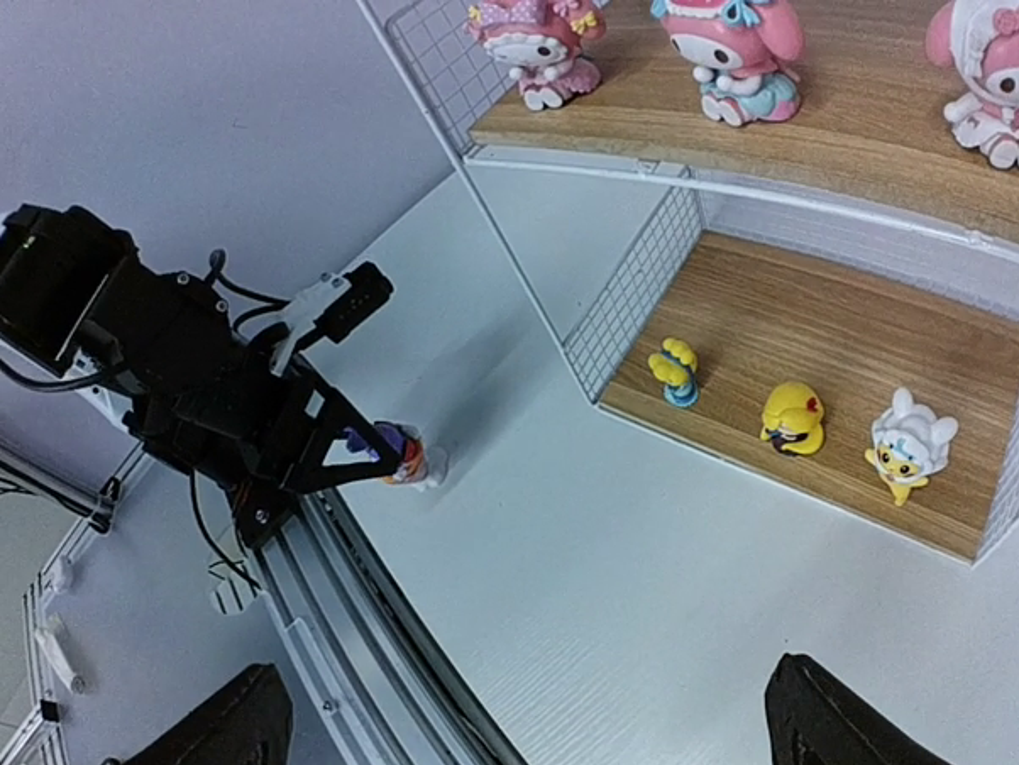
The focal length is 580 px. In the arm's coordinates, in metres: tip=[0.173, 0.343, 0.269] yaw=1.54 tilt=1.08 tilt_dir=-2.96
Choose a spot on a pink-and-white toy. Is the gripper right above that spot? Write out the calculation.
Pink-and-white toy: pixel (532, 34)
Spot straight below the gripper: (700, 718)
Error right in the image ≈ 0.014 m (measured parallel to the ground, though from here the point appears left of the landing spot)
Error up in the image ≈ 0.221 m
Image right, in the arm's axes = (cos(yaw), sin(yaw)) = (cos(1.54), sin(1.54)) = (0.031, 1.000)
Image up, in the arm's axes = (-sin(yaw), cos(yaw)) = (-1.000, 0.031)
Move = error right × image right + error up × image up = 0.014 × (0.031, 1.000) + 0.221 × (-1.000, 0.031) = (-0.221, 0.021) m
Goal = tip + move = (0.173, 0.343) + (-0.221, 0.021) = (-0.048, 0.364) m
Length of the move = √((-0.221)² + 0.021²) = 0.222 m
Lined up (within 0.02 m)? 0.222 ≥ 0.02, so no
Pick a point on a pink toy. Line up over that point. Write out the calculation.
Pink toy: pixel (738, 43)
Spot straight below the gripper: (700, 718)
Error right in the image ≈ 0.080 m
Error up in the image ≈ 0.165 m
Image right, in the arm's axes = (cos(yaw), sin(yaw)) = (cos(1.54), sin(1.54)) = (0.031, 1.000)
Image up, in the arm's axes = (-sin(yaw), cos(yaw)) = (-1.000, 0.031)
Move = error right × image right + error up × image up = 0.080 × (0.031, 1.000) + 0.165 × (-1.000, 0.031) = (-0.163, 0.085) m
Goal = tip + move = (0.173, 0.343) + (-0.163, 0.085) = (0.010, 0.428) m
Length of the move = √((-0.163)² + 0.085²) = 0.184 m
Lined up already (within 0.02 m)? 0.184 ≥ 0.02, so no
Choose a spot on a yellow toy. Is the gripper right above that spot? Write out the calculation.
Yellow toy: pixel (791, 430)
Spot straight below the gripper: (700, 718)
Error right in the image ≈ 0.083 m
Error up in the image ≈ 0.156 m
Image right, in the arm's axes = (cos(yaw), sin(yaw)) = (cos(1.54), sin(1.54)) = (0.031, 1.000)
Image up, in the arm's axes = (-sin(yaw), cos(yaw)) = (-1.000, 0.031)
Move = error right × image right + error up × image up = 0.083 × (0.031, 1.000) + 0.156 × (-1.000, 0.031) = (-0.153, 0.088) m
Goal = tip + move = (0.173, 0.343) + (-0.153, 0.088) = (0.020, 0.431) m
Length of the move = √((-0.153)² + 0.088²) = 0.177 m
Lined up (within 0.02 m)? 0.177 ≥ 0.02, so no
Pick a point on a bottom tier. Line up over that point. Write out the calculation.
Bottom tier: pixel (769, 317)
Spot straight below the gripper: (700, 718)
Error right in the image ≈ 0.097 m
Error up in the image ≈ 0.270 m
Image right, in the arm's axes = (cos(yaw), sin(yaw)) = (cos(1.54), sin(1.54)) = (0.031, 1.000)
Image up, in the arm's axes = (-sin(yaw), cos(yaw)) = (-1.000, 0.031)
Move = error right × image right + error up × image up = 0.097 × (0.031, 1.000) + 0.270 × (-1.000, 0.031) = (-0.267, 0.105) m
Goal = tip + move = (0.173, 0.343) + (-0.267, 0.105) = (-0.094, 0.448) m
Length of the move = √((-0.267)² + 0.105²) = 0.287 m
Lined up already (within 0.02 m)? 0.287 ≥ 0.02, so no
